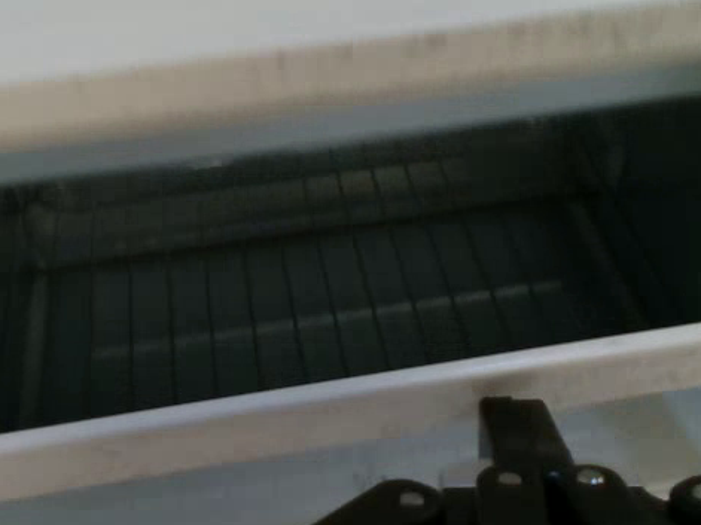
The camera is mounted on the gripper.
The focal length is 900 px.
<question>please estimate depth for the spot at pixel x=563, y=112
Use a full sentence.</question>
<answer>The spot at pixel x=563, y=112 has a depth from the camera of 25.4 centimeters.</answer>
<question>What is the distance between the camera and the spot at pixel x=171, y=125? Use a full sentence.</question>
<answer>From the look of it, the spot at pixel x=171, y=125 is 23.8 centimeters from the camera.</answer>
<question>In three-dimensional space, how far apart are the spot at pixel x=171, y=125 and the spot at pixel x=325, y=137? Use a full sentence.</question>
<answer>The distance separating the spot at pixel x=171, y=125 and the spot at pixel x=325, y=137 is roughly 4.1 centimeters.</answer>
